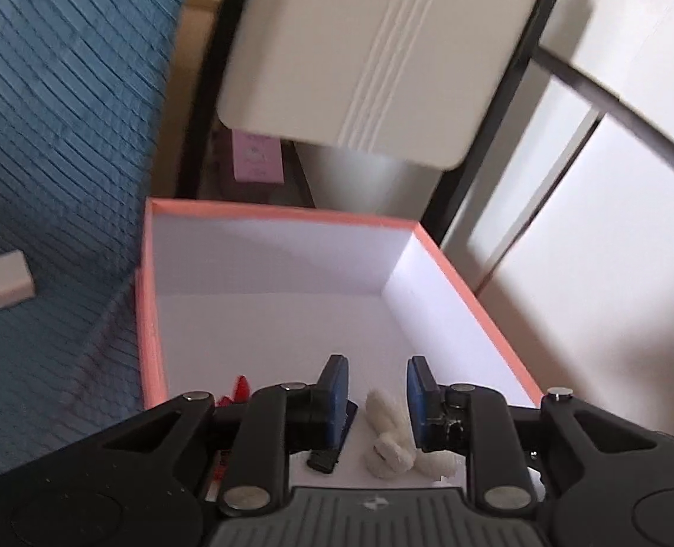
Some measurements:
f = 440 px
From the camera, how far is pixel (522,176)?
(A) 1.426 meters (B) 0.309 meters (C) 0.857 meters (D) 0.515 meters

(D)

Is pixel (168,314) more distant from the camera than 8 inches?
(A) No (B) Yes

(B)

